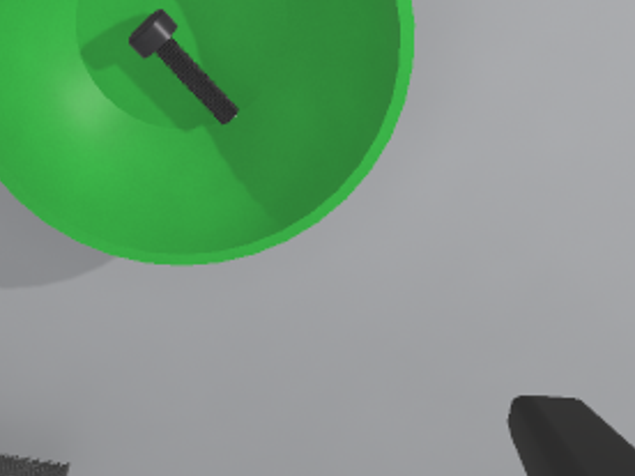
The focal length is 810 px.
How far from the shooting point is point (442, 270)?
241 mm

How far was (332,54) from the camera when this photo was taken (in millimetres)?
193

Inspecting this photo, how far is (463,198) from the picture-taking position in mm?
231

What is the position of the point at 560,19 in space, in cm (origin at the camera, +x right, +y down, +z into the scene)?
(6.0, -5.5, 21.1)

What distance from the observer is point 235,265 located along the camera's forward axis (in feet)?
0.753

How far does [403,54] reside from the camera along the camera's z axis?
17.3 centimetres

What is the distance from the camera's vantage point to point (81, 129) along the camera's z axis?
19.3 centimetres

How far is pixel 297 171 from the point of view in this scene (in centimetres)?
19.7

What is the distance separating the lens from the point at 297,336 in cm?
24.4

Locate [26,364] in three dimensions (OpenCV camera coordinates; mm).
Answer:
(-87, 38, 234)
